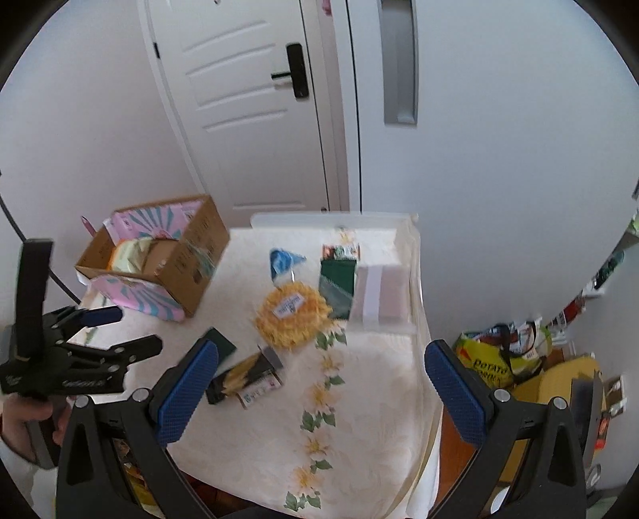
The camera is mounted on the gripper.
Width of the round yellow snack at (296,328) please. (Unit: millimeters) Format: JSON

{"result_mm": 88}

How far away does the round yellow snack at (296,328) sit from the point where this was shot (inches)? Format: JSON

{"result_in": 10.7}

